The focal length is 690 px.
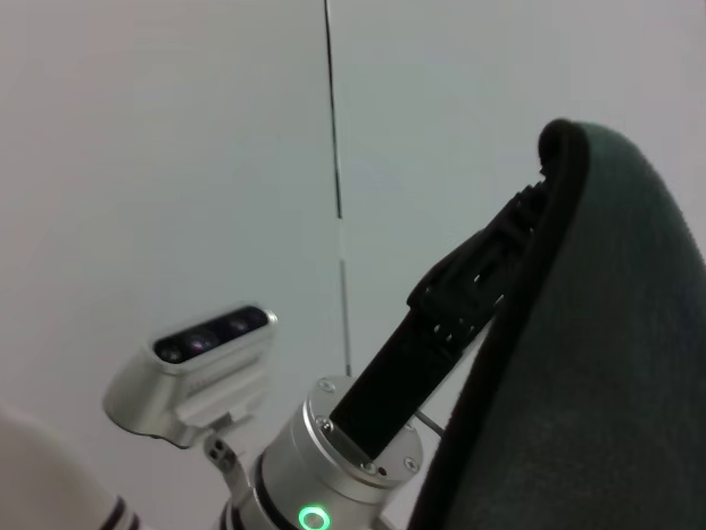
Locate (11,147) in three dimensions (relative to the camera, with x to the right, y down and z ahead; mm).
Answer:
(-307, -106, 630)

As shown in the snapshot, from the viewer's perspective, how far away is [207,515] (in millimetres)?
643

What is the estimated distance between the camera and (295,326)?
2.145 ft

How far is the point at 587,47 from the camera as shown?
69.8 cm

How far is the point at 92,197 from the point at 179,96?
0.122 metres

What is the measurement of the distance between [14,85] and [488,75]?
1.452 feet

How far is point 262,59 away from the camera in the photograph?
0.655 metres

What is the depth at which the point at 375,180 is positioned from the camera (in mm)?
664

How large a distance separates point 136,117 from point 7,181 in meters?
0.128

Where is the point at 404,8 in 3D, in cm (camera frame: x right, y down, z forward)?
(5.0, -25.0, 67.5)

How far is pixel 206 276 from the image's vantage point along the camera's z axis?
0.647 meters

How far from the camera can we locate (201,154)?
0.647 meters

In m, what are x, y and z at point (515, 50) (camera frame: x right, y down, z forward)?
(0.161, -0.213, 0.687)

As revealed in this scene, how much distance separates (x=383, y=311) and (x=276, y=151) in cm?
18.3

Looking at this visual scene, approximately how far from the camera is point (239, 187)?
0.651 metres

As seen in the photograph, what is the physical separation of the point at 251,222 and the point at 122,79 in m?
0.175

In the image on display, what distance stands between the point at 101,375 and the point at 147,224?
144 millimetres

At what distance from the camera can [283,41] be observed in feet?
2.160
